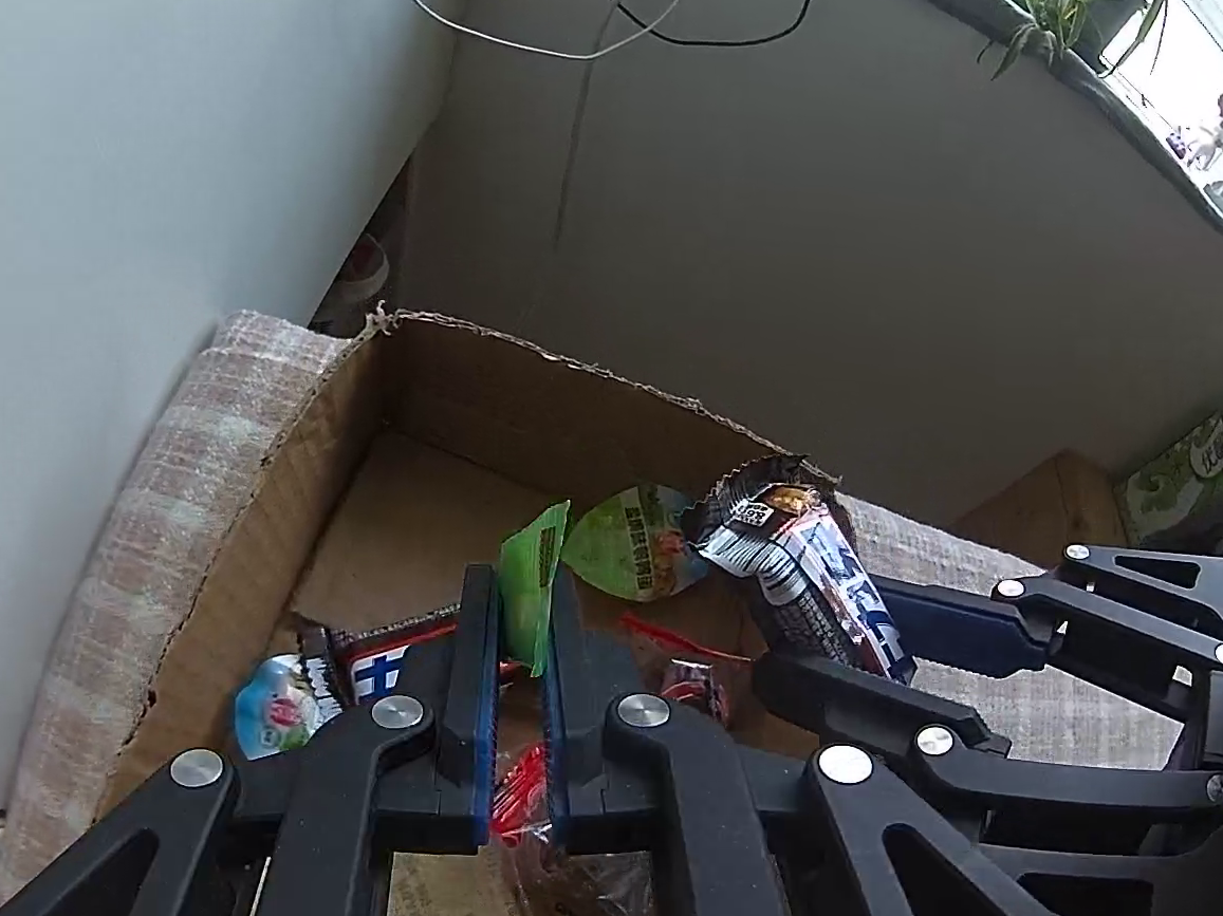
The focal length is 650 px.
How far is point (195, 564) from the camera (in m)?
0.200
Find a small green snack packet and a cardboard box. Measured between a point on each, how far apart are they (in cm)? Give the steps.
Small green snack packet: at (627, 547), depth: about 21.3 cm
Cardboard box: at (439, 433), depth: about 23.4 cm
Gap in the image plane: about 7.5 cm
Depth gap = 23.4 - 21.3 = 2.1 cm
Total distance = sqrt(gap in the image plane^2 + depth gap^2) = sqrt(7.5^2 + 2.1^2) = 7.8 cm
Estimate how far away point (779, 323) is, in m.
0.666
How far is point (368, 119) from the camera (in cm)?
37.4
